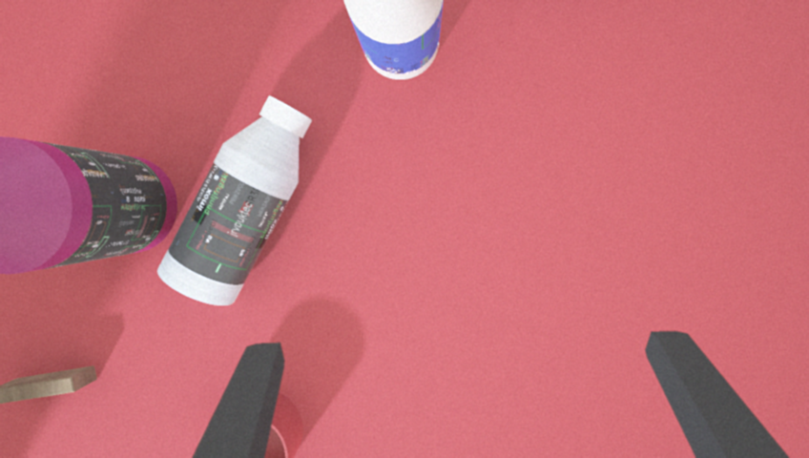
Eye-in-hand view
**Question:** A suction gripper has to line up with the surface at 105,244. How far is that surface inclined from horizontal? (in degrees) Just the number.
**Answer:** 90

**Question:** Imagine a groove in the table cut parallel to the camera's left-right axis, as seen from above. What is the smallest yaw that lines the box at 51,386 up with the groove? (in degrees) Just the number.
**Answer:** 10

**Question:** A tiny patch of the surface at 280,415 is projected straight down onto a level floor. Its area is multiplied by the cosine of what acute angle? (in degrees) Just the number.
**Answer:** 90

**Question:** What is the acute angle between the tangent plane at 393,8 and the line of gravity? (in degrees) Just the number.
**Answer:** 26

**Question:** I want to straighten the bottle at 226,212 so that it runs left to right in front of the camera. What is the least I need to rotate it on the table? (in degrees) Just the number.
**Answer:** 61

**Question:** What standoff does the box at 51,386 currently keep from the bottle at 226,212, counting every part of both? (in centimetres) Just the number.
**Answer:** 9.9

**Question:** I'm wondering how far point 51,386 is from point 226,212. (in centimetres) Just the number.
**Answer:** 17.8

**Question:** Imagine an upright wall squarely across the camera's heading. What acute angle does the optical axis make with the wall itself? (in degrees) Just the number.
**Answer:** 4

